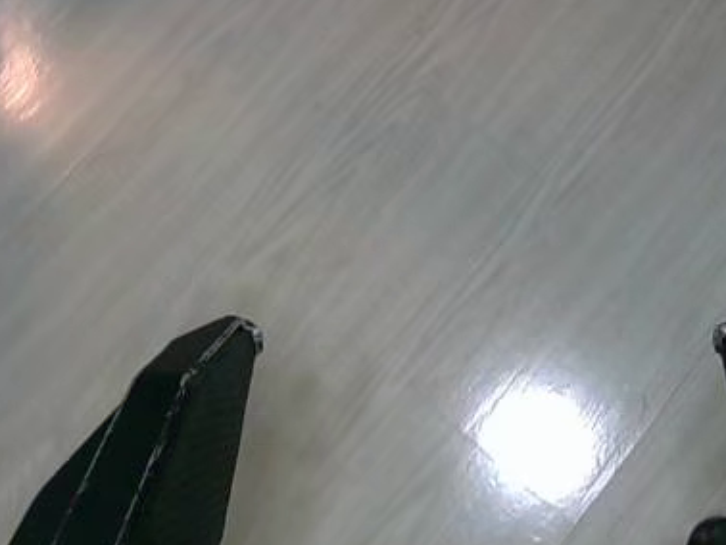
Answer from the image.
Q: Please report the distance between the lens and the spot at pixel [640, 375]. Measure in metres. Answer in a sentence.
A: It's 0.656 m away.
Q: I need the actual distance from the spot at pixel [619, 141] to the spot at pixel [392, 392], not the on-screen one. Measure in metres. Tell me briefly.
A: Looks like 0.306 m.
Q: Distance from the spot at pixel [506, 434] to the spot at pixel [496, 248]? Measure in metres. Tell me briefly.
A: Roughly 0.162 m in a straight line.
